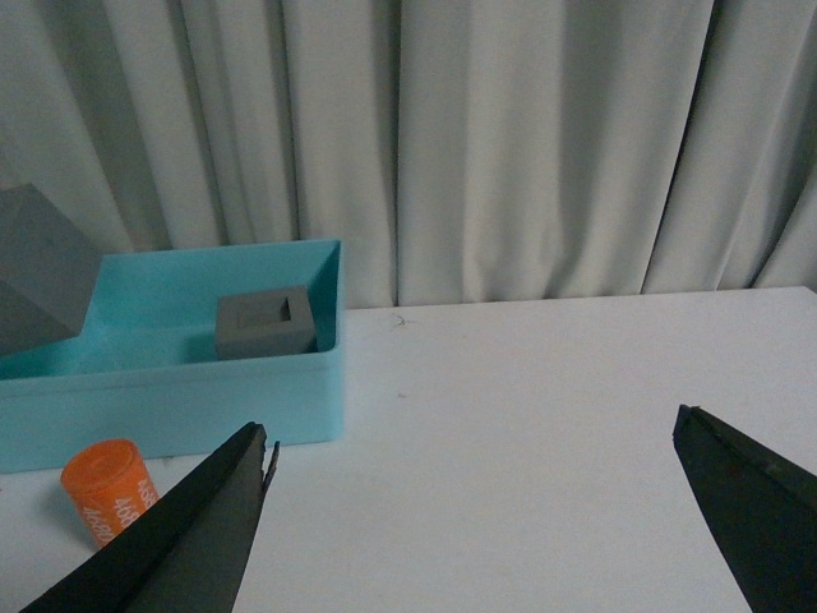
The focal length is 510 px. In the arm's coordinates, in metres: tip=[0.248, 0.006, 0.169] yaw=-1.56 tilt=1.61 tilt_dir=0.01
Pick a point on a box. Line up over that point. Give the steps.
Box: pixel (192, 397)
Where the gripper would land: below the image
Gap right in the image ≈ -0.187 m
Gap up in the image ≈ 0.249 m
Image right, in the arm's axes = (cos(yaw), sin(yaw)) = (cos(-1.56), sin(-1.56)) = (0.011, -1.000)
Image up, in the arm's axes = (-sin(yaw), cos(yaw)) = (1.000, 0.011)
Move = gap right * image right + gap up * image up = -0.187 * (0.011, -1.000) + 0.249 * (1.000, 0.011) = (0.247, 0.190) m
Goal = tip + move = (0.248, 0.006) + (0.247, 0.190) = (0.495, 0.196) m
Distance to move = sqrt(0.247^2 + 0.190^2) = 0.312 m
Lined up to begin with (within 0.02 m)? 0.312 >= 0.02, so no
